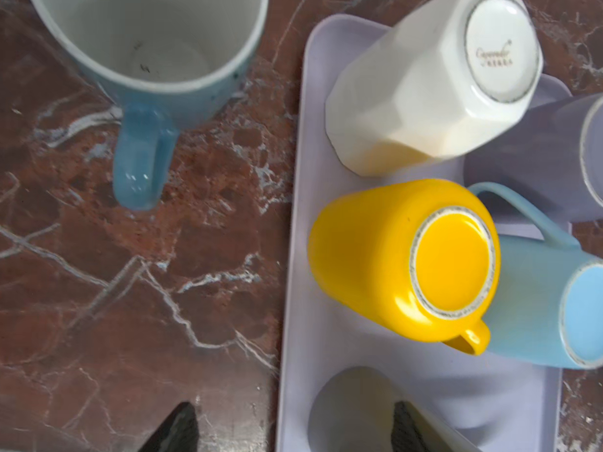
Which side of the yellow mug, left or right in the image, would need padding to protect it from a sideways knock against the blue handle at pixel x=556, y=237?
1: left
2: right
2: right
To set a cup at the far right of the pair in the image, next to which object should it go, the yellow mug or the blue handle?
1: the yellow mug
2: the blue handle
2: the blue handle
